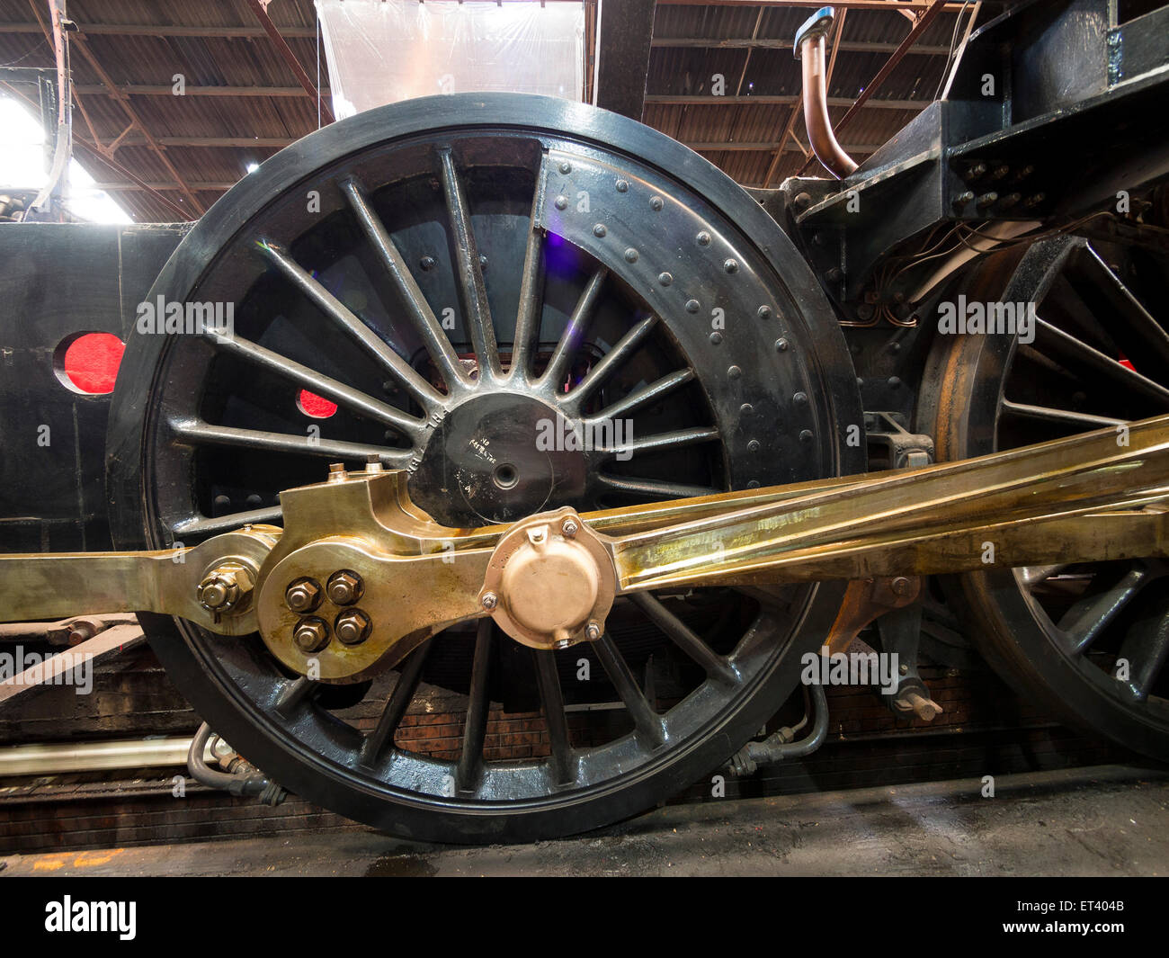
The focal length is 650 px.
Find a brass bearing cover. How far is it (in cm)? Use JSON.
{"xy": [549, 581], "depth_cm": 133.3}
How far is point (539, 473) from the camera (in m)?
1.659
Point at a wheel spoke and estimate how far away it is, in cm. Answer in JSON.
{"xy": [285, 443], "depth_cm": 165.6}
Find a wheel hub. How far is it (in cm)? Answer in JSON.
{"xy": [497, 462], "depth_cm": 164.7}
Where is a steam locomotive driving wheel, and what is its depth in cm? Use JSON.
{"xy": [494, 417], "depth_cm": 163.2}
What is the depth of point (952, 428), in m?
1.869
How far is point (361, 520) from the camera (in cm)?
142.5
